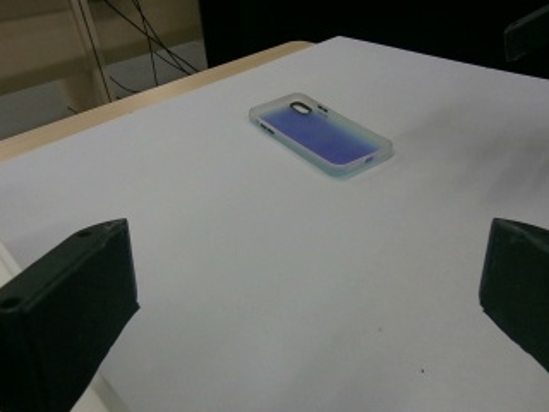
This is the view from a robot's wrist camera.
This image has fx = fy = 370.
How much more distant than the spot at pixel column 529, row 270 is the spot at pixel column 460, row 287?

about 6.1 in

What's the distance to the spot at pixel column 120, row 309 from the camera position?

about 3.3 in

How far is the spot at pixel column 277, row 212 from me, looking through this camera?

about 11.5 in

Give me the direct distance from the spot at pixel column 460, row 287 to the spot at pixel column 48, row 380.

about 9.1 in

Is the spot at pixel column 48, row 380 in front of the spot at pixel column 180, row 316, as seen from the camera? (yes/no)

yes

